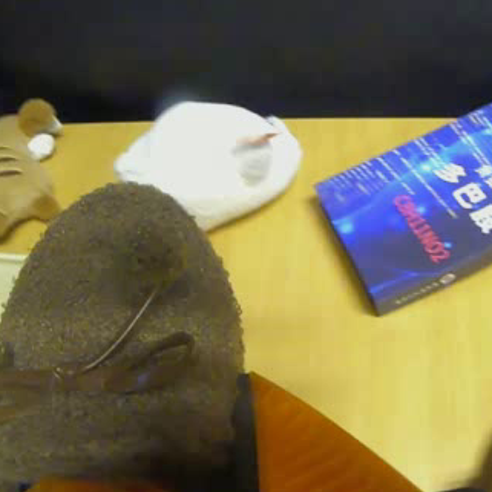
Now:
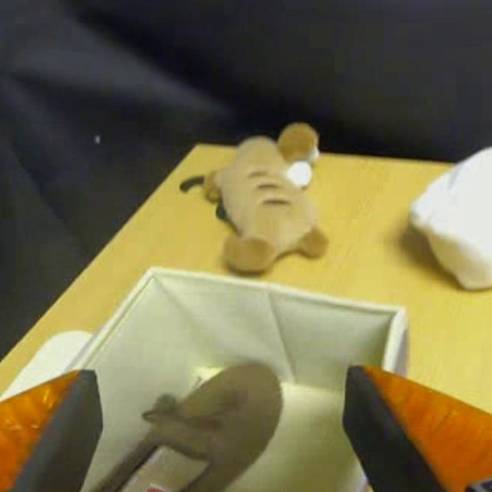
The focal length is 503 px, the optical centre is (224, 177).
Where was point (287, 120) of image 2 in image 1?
[30, 97]
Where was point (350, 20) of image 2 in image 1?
out of view
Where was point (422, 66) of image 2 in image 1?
[144, 33]
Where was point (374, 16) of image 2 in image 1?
out of view
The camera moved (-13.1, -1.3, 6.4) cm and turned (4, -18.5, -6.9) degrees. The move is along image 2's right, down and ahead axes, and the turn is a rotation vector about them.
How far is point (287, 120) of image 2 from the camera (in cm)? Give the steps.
Match in image 1: (30, 97)
Lens distortion: too large to triangulate
Estimated depth ≈ 79.4 cm
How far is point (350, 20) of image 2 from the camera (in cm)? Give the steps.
Match in image 1: out of view, so can't triangulate
Estimated depth ≈ 63.3 cm
